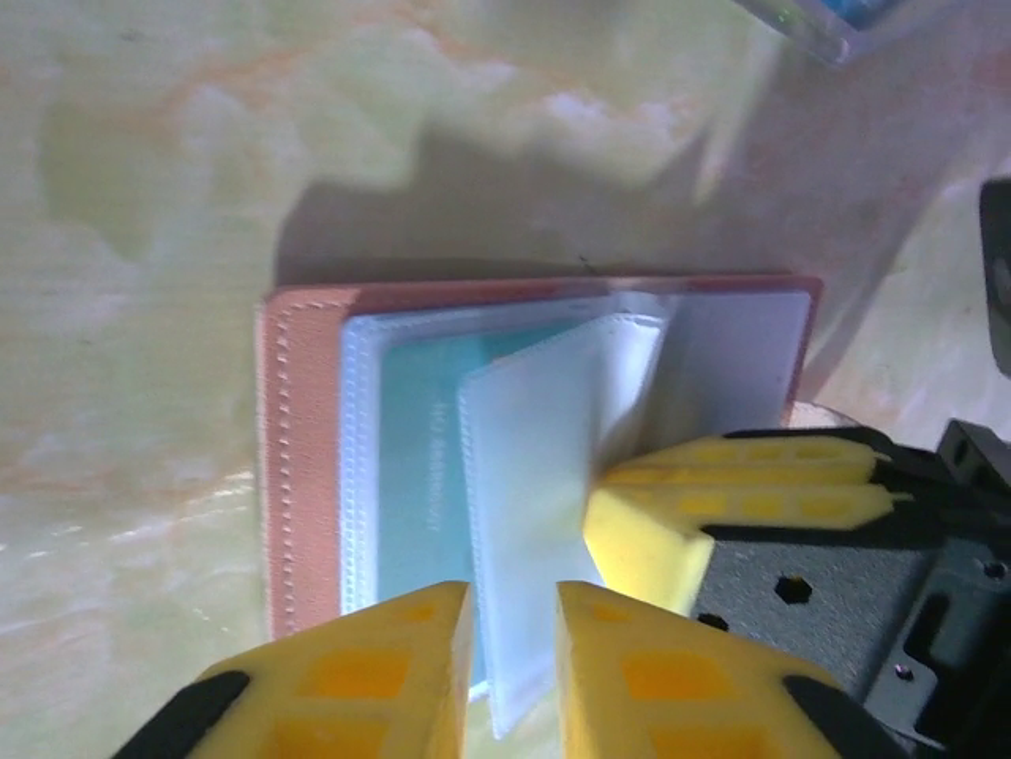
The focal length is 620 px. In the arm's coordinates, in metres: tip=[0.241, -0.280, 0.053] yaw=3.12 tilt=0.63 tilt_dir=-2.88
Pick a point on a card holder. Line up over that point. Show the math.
Card holder: at (548, 415)
Going straight down, the gripper lands at: (422, 490)
Gap right in the picture ≈ 0.030 m
Gap up in the picture ≈ 0.010 m
Picture right, in the arm's axes = (cos(yaw), sin(yaw)) = (cos(3.12), sin(3.12)) = (-1.000, 0.022)
Picture up, in the arm's axes = (-sin(yaw), cos(yaw)) = (-0.022, -1.000)
Move = gap right × picture right + gap up × picture up = 0.030 × (-1.000, 0.022) + 0.010 × (-0.022, -1.000) = (-0.030, -0.009) m
New position = tip + move = (0.241, -0.280) + (-0.030, -0.009) = (0.211, -0.289) m
Distance to move = √((-0.030)² + (-0.009)²) = 0.031 m
Lined up before the move (within 0.02 m)? 0.031 ≥ 0.02, so no
